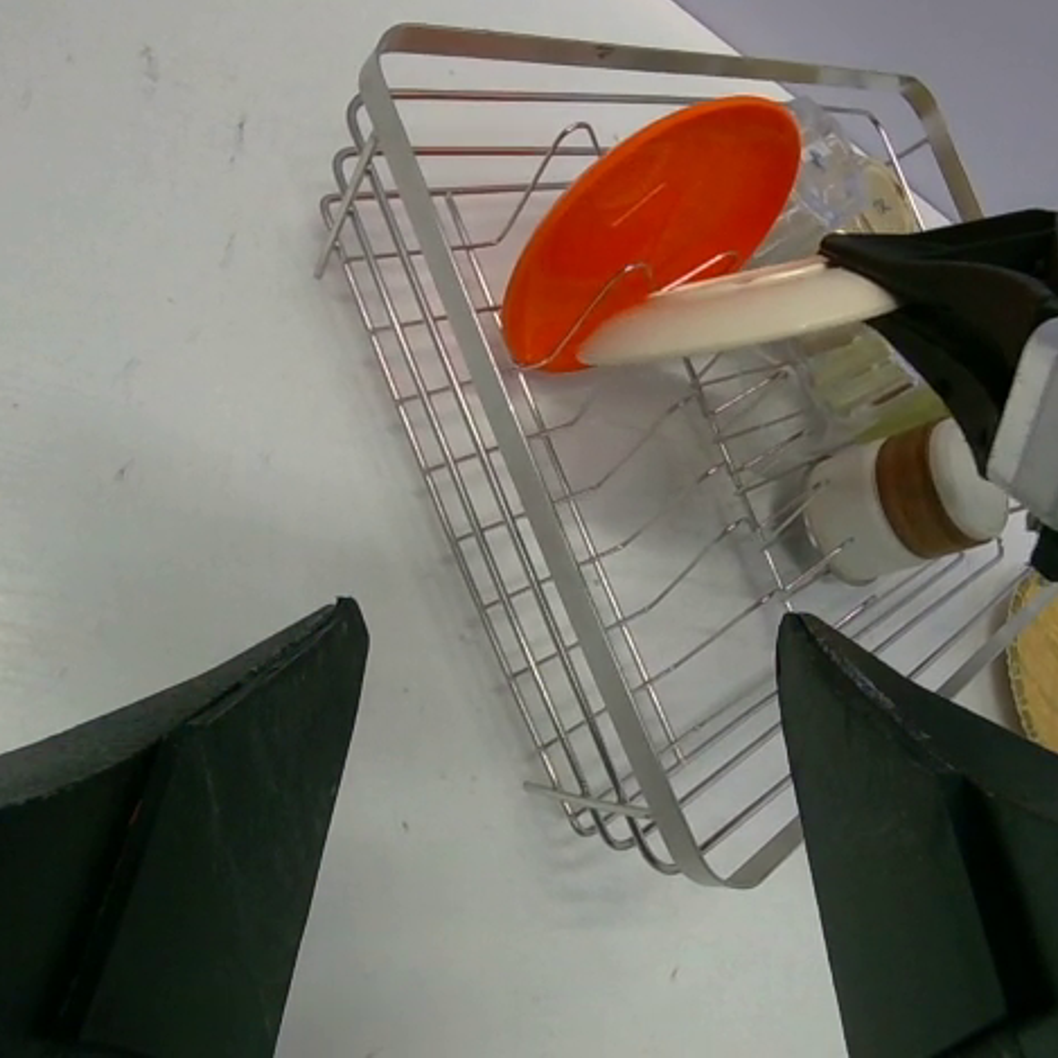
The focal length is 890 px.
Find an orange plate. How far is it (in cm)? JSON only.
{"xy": [684, 199], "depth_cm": 35.4}
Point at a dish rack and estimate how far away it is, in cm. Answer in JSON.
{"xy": [619, 506], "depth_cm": 43.8}
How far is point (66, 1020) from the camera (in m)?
0.07
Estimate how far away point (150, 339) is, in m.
0.32
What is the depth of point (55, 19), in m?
0.33
